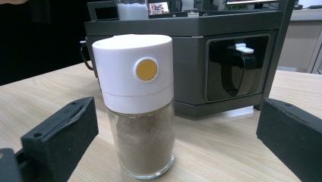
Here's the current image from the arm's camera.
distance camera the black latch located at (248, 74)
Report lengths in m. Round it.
Its depth is about 0.19 m.
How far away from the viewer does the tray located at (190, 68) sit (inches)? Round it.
About 8 in.
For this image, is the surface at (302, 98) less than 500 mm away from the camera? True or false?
true
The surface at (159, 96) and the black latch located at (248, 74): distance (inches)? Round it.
roughly 5 in
